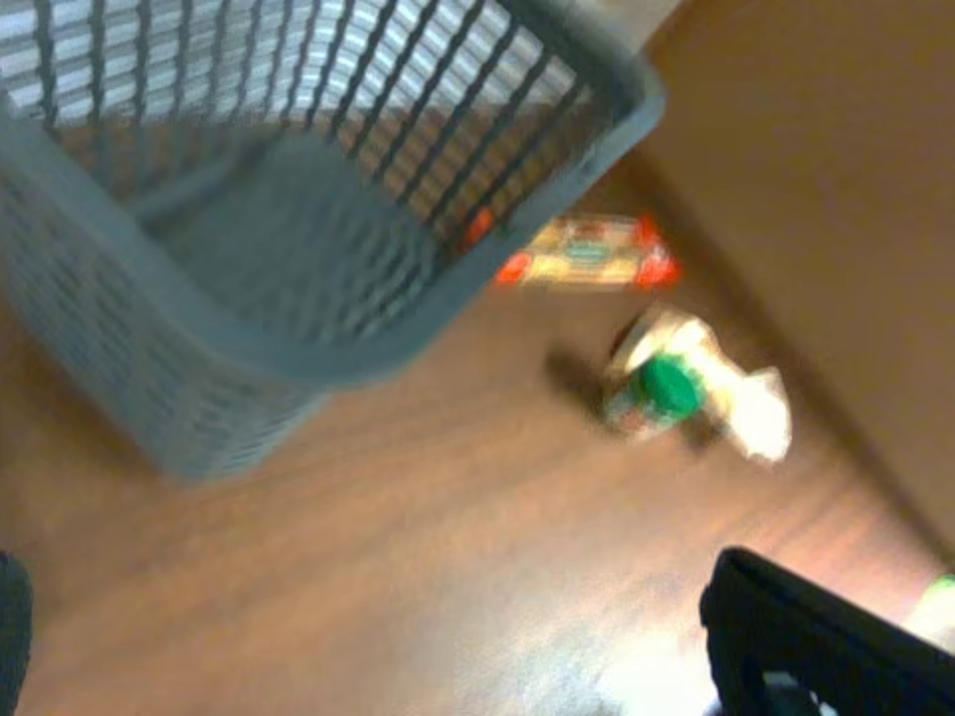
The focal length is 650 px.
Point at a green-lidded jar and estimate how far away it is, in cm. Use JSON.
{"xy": [657, 398], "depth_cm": 61.0}
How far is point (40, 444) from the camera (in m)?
0.446
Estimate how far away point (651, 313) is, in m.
0.801
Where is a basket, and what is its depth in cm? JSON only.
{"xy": [267, 170], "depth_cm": 62.0}
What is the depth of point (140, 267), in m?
0.224
